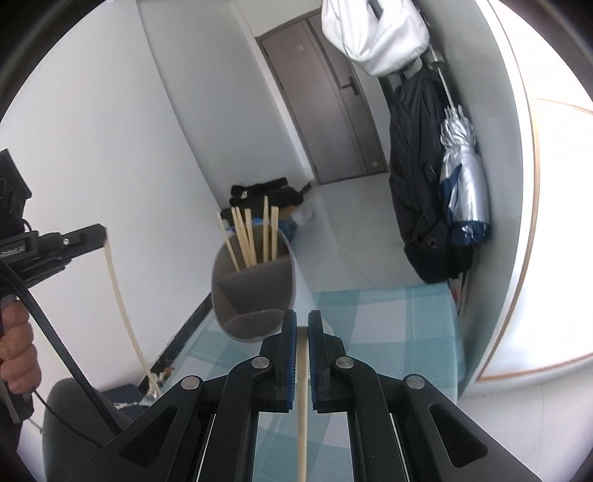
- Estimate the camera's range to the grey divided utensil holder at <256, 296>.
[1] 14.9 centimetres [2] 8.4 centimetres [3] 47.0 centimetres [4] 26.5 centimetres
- 4
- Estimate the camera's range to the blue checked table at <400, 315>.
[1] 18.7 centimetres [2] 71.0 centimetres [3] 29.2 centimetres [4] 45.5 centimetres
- 3
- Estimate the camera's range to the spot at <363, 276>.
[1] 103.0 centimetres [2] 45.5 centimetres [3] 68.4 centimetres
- 1
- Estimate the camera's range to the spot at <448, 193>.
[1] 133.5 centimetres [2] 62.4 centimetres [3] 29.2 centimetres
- 3
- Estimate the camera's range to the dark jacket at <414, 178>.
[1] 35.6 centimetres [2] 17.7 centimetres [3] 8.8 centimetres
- 1
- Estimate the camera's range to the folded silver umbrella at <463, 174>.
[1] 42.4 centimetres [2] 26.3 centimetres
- 2
